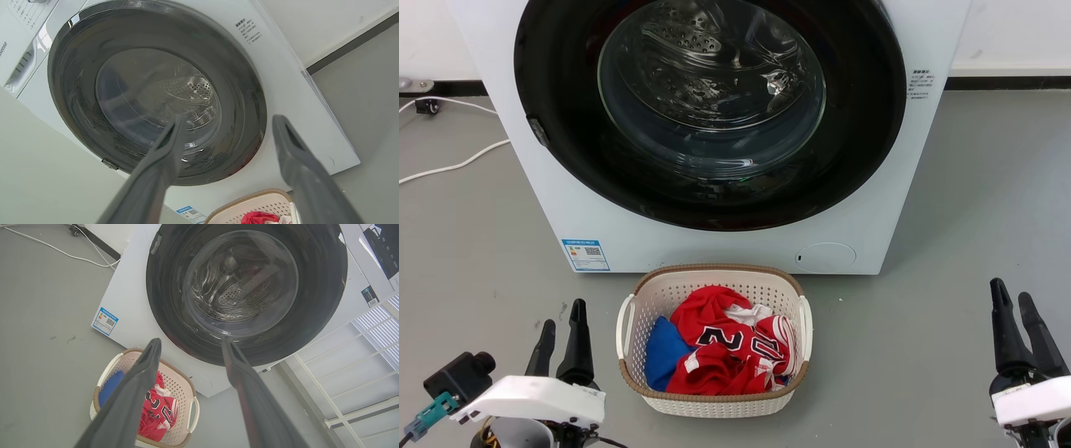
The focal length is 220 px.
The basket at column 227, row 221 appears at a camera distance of 0.641m.
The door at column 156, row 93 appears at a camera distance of 0.559m.
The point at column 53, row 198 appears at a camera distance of 1.189m.
